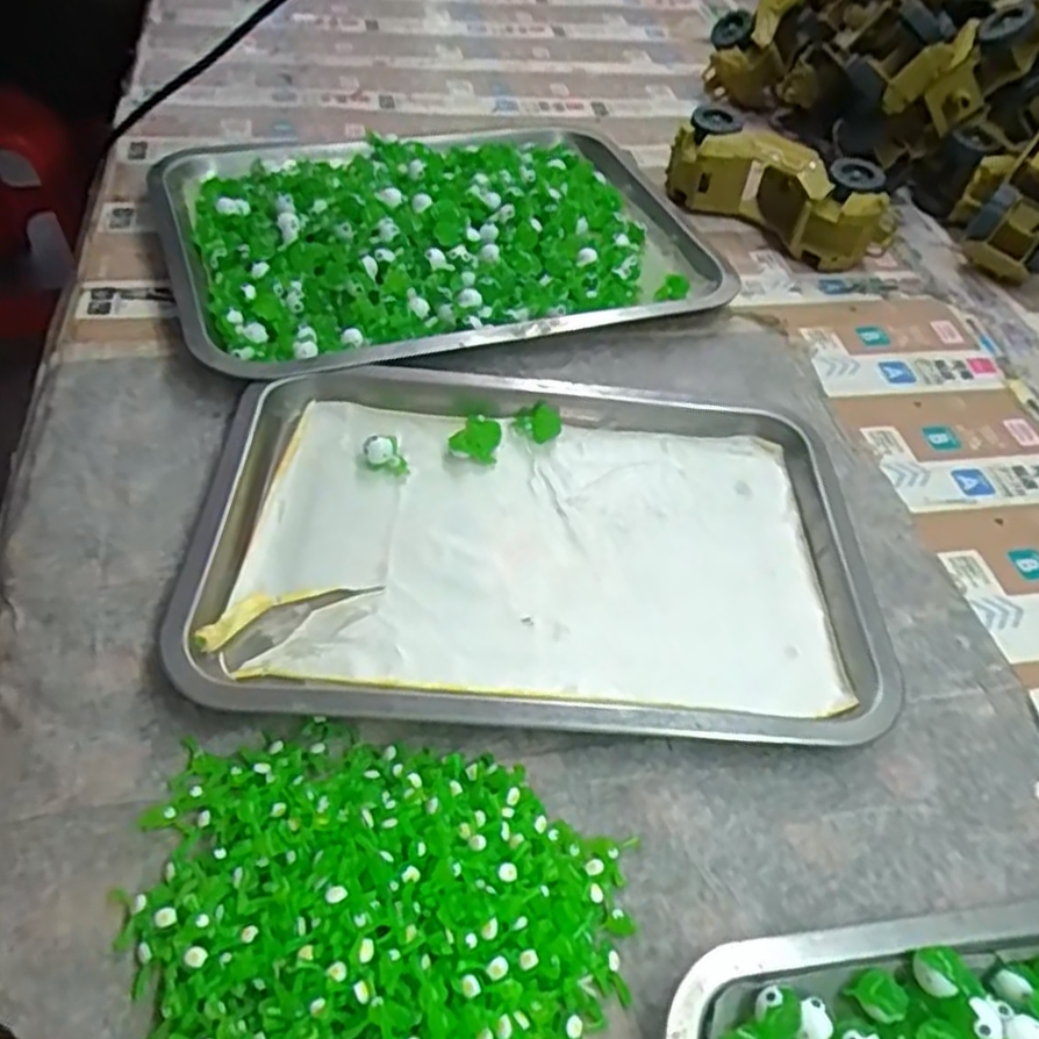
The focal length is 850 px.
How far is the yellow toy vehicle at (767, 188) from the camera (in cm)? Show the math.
Endpoints: (674, 142), (888, 245)
Real span ≈ 17.6 cm
Span in the image = √((888 − 674)² + (245 − 142)²) = 237 px
Distance from the camera = focal length × real span ÷ span in the image = 850 × 17.6 ÷ 237 = 63.1 cm
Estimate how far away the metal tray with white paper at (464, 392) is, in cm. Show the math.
Endpoints: (159, 625), (904, 676)
Real span ≈ 36.3 cm
Span in the image = √((904 − 159)² + (676 − 625)²) = 747 px
Distance from the camera = focal length × real span ÷ span in the image = 850 × 36.3 ÷ 747 = 41.3 cm
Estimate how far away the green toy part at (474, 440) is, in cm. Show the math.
Endpoints: (447, 440), (501, 440)
Real span ≈ 2.9 cm
Span in the image = 501 − 447 = 54 px
Distance from the camera = focal length × real span ÷ span in the image = 850 × 2.9 ÷ 54 = 45.6 cm
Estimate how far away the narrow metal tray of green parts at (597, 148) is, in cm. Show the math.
Endpoints: (172, 292), (681, 213)
Real span ≈ 35.4 cm
Span in the image = √((681 − 172)² + (292 − 213)²) = 515 px
Distance from the camera = focal length × real span ÷ span in the image = 850 × 35.4 ÷ 515 = 58.4 cm
